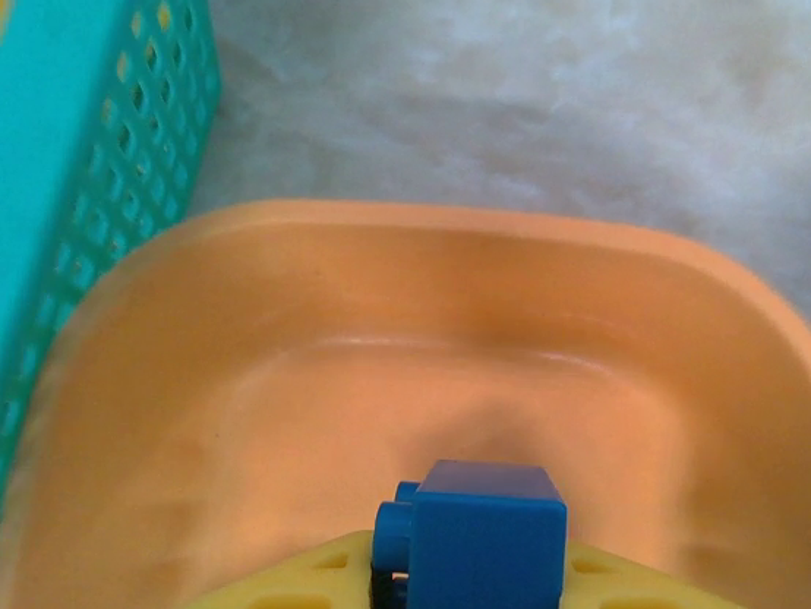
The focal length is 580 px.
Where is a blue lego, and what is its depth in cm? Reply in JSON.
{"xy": [476, 533], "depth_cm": 7.1}
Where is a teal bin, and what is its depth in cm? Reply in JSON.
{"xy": [109, 81], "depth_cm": 8.7}
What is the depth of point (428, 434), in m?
0.172
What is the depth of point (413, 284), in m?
0.143
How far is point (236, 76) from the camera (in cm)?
19.8
